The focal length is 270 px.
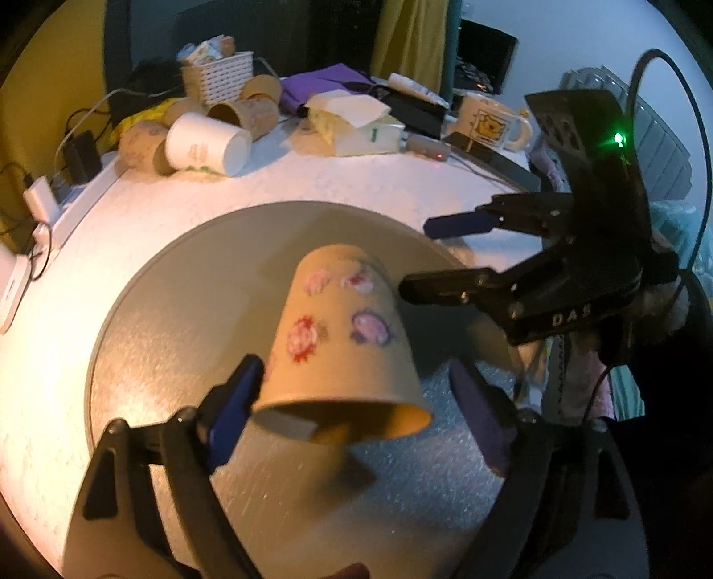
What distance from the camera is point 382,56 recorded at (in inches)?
28.53

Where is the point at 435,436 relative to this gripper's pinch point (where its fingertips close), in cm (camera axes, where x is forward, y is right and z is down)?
(0.4, 4.7, 4.9)

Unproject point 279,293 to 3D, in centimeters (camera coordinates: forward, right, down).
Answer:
(17.8, -5.0, 0.2)

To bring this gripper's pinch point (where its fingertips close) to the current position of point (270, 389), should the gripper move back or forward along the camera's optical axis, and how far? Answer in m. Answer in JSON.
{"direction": "back", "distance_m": 0.046}

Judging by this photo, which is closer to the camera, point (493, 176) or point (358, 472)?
point (358, 472)

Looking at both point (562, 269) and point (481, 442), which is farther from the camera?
point (562, 269)

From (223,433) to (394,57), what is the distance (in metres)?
1.125

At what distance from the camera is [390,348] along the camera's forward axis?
0.095 meters

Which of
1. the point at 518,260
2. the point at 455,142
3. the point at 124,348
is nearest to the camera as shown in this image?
the point at 124,348

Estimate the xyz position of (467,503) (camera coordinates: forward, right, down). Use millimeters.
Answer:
(110, 65, 122)

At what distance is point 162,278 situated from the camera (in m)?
0.172

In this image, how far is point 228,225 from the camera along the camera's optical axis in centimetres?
21.1

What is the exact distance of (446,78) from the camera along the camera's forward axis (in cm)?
78.6

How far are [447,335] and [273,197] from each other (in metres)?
0.194

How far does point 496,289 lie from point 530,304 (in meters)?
0.020

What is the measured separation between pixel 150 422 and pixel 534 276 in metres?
0.224

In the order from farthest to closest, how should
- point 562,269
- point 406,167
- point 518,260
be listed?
point 406,167
point 518,260
point 562,269

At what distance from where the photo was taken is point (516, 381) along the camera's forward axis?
0.158 m

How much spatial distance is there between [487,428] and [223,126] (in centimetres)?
31.5

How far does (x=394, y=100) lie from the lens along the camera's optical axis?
37.7 cm

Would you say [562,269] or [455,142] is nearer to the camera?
[562,269]

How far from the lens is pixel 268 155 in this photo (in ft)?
0.945

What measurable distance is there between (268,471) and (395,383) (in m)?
0.092

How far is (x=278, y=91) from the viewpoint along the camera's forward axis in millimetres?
334

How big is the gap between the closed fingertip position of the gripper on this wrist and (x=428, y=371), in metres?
0.056

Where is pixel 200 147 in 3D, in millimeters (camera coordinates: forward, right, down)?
(217, -156, -144)

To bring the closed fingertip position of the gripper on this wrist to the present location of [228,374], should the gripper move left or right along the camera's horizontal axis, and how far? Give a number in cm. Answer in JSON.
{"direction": "left", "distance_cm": 7.2}
